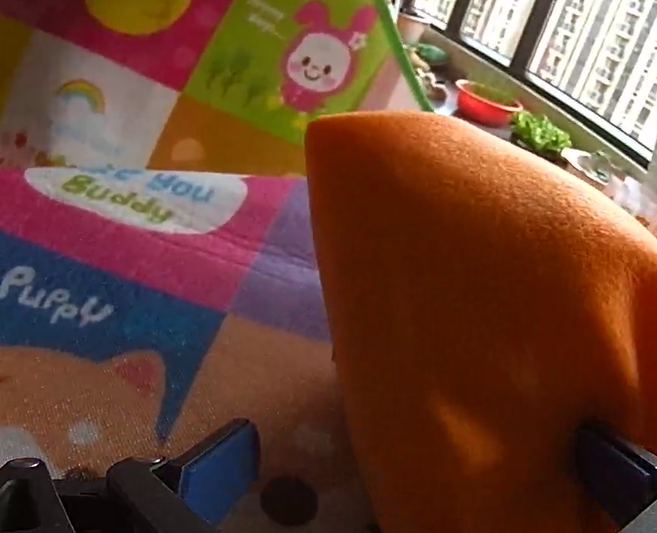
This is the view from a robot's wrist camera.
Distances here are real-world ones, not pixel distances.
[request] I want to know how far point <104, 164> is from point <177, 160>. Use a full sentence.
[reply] The estimated distance from point <177, 160> to point <104, 164> is 7.9 cm.
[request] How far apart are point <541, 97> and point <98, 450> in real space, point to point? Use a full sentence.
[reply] The distance separating point <541, 97> and point <98, 450> is roughly 270.9 cm.
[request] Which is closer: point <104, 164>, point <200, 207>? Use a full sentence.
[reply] Looking at point <104, 164> and point <200, 207>, what sits nearer the lens is point <200, 207>.
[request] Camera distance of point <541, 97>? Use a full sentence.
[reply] Point <541, 97> appears at a camera distance of 250.4 cm.
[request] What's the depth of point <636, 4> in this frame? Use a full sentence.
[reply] Point <636, 4> appears at a camera distance of 213.0 cm.
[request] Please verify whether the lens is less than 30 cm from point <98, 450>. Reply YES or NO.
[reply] YES
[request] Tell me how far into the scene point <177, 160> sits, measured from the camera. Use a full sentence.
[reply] Seen from the camera, point <177, 160> lies at a depth of 57.9 cm.
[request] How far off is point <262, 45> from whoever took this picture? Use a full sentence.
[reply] Point <262, 45> has a depth from the camera of 55.8 cm.
